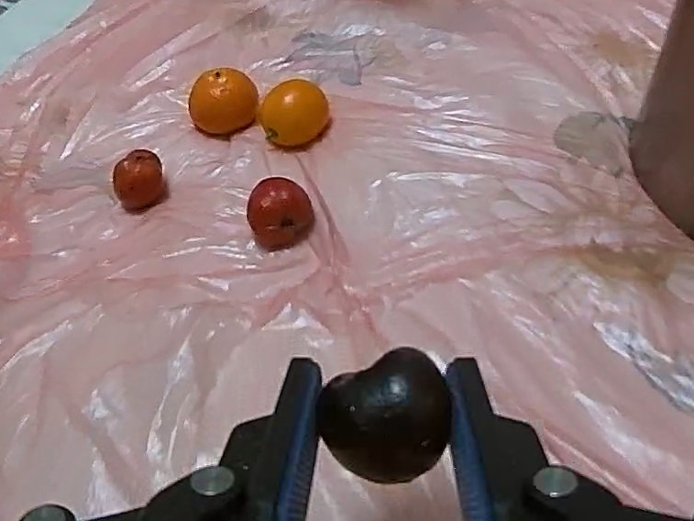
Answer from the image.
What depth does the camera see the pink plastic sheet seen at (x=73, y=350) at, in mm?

About 232 mm

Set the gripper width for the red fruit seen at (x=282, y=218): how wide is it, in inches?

About 1.2 in

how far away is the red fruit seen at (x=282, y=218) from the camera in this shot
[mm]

About 269 mm

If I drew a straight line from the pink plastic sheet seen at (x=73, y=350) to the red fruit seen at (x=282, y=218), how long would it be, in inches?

About 4.8 in

